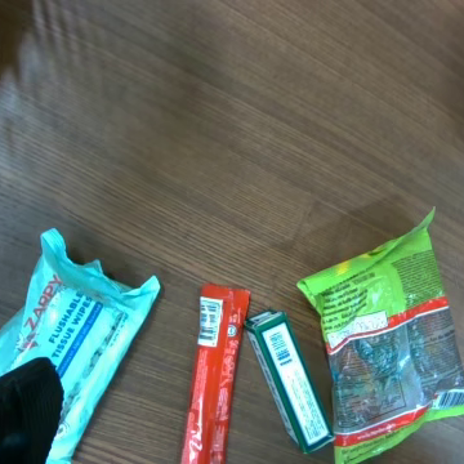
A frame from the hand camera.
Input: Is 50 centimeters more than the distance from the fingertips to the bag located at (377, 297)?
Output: Yes.
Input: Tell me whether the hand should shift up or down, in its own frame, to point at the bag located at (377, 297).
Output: Down.
